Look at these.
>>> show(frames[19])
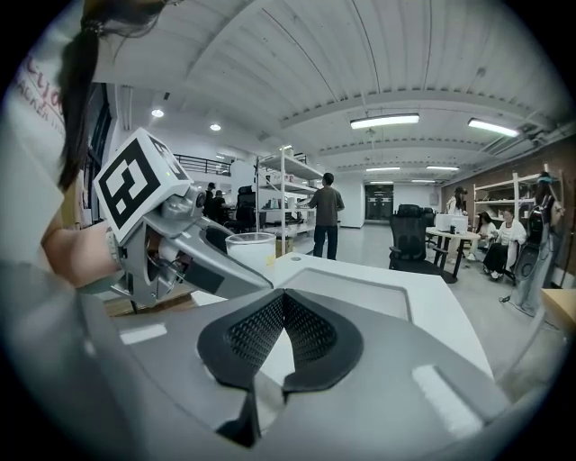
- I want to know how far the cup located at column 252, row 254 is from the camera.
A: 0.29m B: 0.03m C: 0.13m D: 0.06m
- C
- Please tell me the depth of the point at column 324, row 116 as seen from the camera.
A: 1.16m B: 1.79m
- B
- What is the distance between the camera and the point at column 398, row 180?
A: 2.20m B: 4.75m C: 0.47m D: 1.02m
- B
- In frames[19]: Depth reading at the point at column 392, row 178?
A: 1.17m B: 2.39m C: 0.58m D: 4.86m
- D
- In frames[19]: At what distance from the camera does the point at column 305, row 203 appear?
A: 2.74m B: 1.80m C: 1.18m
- A
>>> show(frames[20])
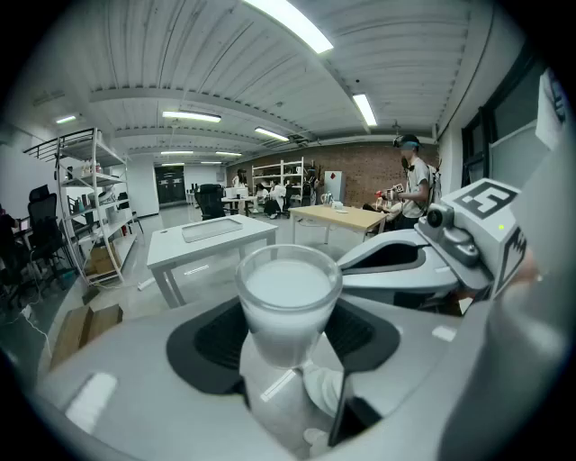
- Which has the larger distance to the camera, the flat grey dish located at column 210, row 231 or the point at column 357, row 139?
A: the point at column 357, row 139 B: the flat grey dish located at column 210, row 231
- A
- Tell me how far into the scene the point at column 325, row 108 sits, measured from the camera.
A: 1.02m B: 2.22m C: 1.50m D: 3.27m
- B
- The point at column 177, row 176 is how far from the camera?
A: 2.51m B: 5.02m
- B
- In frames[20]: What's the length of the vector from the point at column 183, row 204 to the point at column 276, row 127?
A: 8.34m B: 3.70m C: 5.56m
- C
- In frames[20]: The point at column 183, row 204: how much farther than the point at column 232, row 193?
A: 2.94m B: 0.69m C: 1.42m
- A
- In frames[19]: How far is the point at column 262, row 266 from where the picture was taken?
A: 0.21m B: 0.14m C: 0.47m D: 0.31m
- B
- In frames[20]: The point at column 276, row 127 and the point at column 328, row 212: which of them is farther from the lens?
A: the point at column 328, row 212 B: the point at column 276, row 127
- B
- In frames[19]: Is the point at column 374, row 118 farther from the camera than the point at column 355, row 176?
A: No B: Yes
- A
